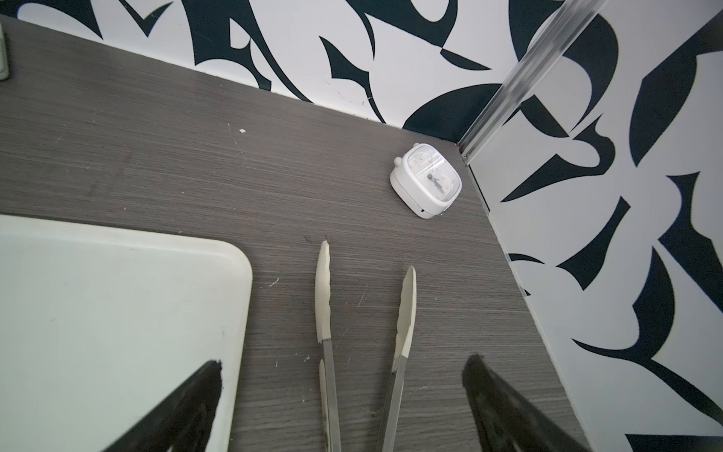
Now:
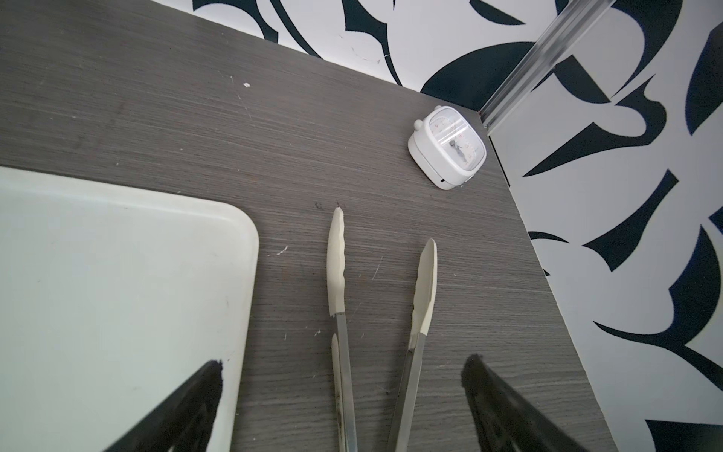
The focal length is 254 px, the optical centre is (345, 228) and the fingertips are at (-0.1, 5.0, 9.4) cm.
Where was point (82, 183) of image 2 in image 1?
[92, 228]
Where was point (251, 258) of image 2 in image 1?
[245, 291]
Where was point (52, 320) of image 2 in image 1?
[62, 354]
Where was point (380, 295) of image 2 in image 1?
[365, 321]
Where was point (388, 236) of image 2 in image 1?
[372, 265]
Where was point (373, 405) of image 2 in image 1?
[359, 427]
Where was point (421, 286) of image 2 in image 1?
[403, 311]
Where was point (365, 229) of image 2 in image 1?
[351, 259]
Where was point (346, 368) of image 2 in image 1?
[332, 390]
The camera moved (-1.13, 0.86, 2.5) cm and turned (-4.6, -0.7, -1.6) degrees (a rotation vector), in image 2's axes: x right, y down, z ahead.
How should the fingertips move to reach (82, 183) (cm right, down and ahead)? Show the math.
Same point in image 1: (92, 228)
Lens distortion: small, but non-square pixels can throw off triangulation
Depth ≈ 19.1 cm
Right of the camera ≈ -19.8 cm
Down from the camera ≈ -3.2 cm
From the fingertips = (right, down, depth) − fingertips = (-19.8, -3.2, 19.1) − (-0.1, 5.0, 9.4) = (-19.7, -8.2, 9.7) cm
Would the fingertips close on that exact spot? no
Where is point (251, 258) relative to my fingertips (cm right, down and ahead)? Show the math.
Same point in image 1: (245, 291)
Lens distortion: small
Corrected for the turn = (245, 291) rotated by (4.6, 0.7, 1.6) degrees = (249, 267)
Parallax in y = 267 − 258 = 9 px, too small to triangulate
Depth ≈ 20.7 cm
Right of the camera ≈ -7.7 cm
Down from the camera ≈ 2.3 cm
From the fingertips = (right, down, depth) − fingertips = (-7.7, 2.3, 20.7) − (-0.1, 5.0, 9.4) = (-7.6, -2.7, 11.3) cm
Would the fingertips close on that exact spot? no
